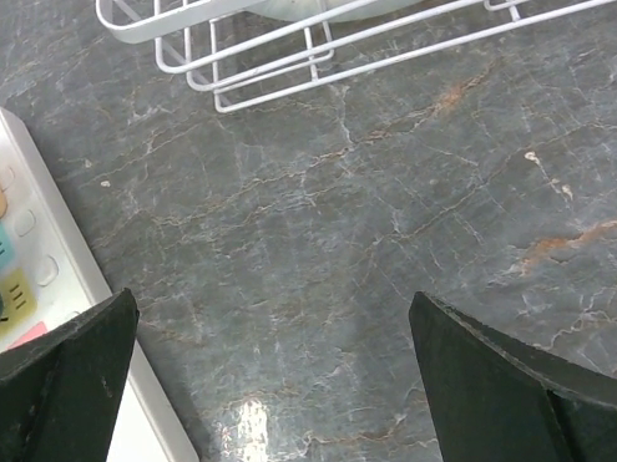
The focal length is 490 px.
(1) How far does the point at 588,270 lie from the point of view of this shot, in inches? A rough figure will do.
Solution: 9 inches, roughly.
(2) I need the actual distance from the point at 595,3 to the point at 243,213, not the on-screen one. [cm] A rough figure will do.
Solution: 23 centimeters or so.
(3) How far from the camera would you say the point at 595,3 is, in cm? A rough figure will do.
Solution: Depth: 28 centimeters.
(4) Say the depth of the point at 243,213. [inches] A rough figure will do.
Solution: Approximately 12 inches.
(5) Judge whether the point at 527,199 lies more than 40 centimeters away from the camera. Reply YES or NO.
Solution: NO
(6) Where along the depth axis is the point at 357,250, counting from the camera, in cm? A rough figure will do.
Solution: Looks like 27 centimeters.
